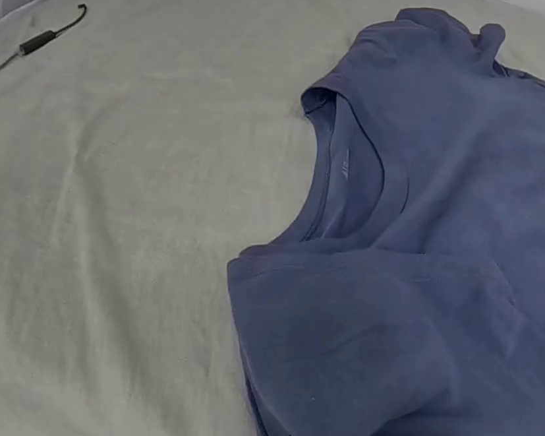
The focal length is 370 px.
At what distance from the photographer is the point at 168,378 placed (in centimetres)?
18.2

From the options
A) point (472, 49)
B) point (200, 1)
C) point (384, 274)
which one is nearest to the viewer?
point (384, 274)

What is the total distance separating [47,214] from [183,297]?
14.2 cm

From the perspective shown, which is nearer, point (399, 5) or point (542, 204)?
point (542, 204)

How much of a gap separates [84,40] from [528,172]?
59.5 centimetres

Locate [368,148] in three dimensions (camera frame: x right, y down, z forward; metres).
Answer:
(0.074, -0.056, 0.288)

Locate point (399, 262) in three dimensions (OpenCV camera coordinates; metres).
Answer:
(0.066, 0.023, 0.188)

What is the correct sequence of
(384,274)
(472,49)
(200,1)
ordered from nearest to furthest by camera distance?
(384,274)
(472,49)
(200,1)

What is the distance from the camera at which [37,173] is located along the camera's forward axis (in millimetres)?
296

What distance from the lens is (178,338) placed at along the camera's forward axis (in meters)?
0.20

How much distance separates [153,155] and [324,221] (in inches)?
5.98

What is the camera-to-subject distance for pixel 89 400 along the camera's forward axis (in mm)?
176

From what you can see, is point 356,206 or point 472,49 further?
point 472,49

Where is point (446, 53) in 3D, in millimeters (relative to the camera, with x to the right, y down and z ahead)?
(199, -205, 394)

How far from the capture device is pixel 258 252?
0.22m

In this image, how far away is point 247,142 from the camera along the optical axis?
300 mm

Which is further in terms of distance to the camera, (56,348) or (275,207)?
(275,207)

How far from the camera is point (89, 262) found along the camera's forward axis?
232mm

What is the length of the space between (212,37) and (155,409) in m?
0.42

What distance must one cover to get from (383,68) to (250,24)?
212mm

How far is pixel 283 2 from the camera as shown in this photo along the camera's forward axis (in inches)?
21.30

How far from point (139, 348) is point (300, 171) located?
0.16 meters

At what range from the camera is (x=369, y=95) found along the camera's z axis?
32.3cm
